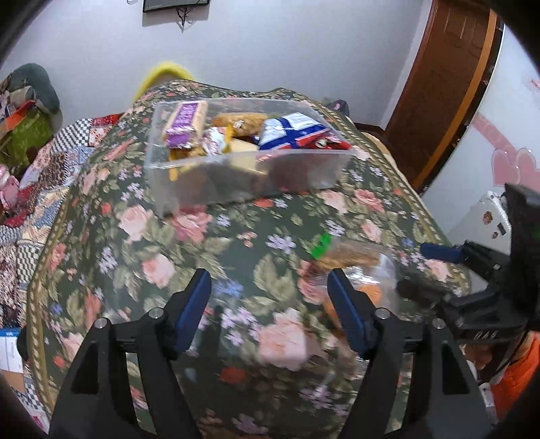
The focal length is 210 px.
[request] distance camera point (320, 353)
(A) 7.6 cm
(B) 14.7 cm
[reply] (B) 14.7 cm
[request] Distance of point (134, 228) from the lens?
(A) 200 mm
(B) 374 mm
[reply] (A) 200 mm
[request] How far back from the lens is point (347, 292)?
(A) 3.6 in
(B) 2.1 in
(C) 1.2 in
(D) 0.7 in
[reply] (A) 3.6 in
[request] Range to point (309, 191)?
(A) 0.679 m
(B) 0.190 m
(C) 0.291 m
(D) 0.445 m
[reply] (C) 0.291 m
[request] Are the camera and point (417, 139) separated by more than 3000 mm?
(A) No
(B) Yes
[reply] (A) No
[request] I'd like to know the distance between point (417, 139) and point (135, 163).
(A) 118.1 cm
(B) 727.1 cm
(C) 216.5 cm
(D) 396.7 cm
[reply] (C) 216.5 cm
